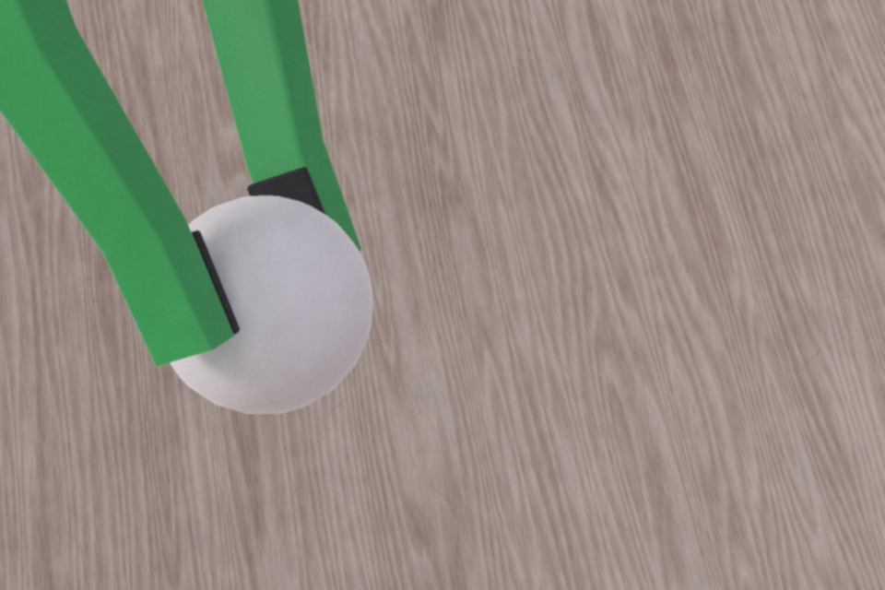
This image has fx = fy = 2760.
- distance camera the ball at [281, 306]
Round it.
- around 52 centimeters
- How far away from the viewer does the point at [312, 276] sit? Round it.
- around 52 centimeters
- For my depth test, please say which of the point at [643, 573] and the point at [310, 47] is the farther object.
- the point at [310, 47]
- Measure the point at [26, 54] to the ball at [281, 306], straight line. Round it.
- around 7 centimeters
